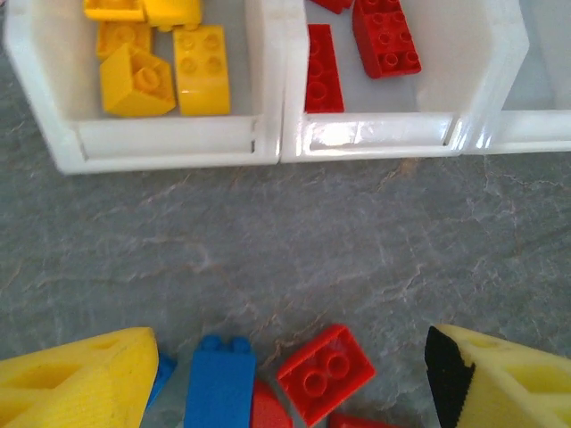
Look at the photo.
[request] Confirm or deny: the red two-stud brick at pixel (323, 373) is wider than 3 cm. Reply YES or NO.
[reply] YES
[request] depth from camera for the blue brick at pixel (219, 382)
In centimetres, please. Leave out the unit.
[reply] 17
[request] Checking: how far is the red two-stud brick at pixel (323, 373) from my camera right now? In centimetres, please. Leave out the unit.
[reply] 19
